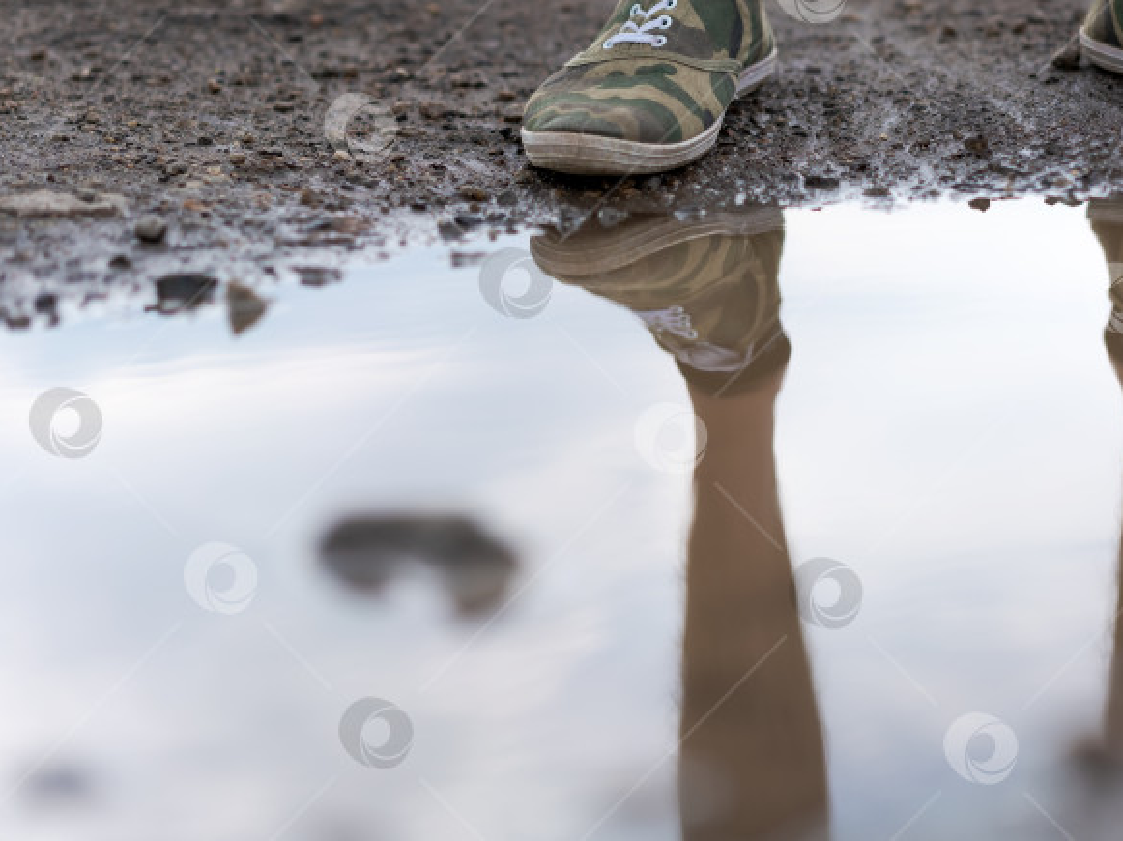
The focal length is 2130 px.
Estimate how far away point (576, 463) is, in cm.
91.3
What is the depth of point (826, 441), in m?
0.926
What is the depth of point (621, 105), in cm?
117.6
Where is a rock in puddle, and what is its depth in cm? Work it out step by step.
Location: (422, 548)
Edges: (323, 542), (517, 569)
Apparent size = √((517 − 323)² + (569 − 542)²) = 196 px
True size ≈ 7.9 cm
Depth = focal length × true size ÷ apparent size = 2130 × 7.9 ÷ 196 = 85.9 cm
